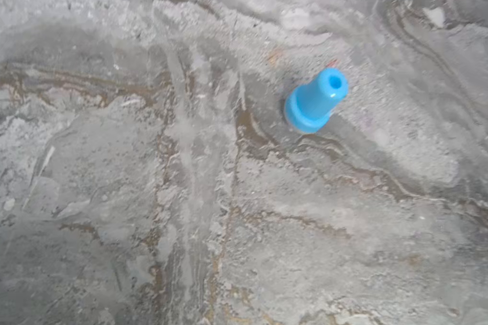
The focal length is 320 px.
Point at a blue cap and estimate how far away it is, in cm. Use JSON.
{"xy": [311, 102], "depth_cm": 16.7}
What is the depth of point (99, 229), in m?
0.15
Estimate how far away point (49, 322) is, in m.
0.13
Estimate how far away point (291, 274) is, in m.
0.17
